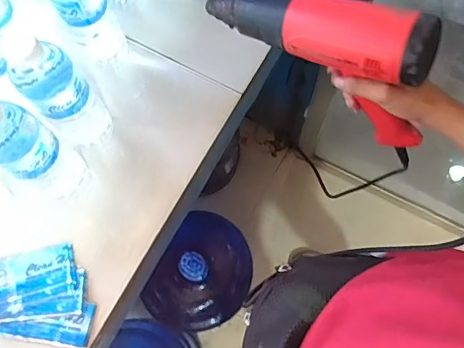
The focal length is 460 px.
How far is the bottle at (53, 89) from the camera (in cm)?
50.8
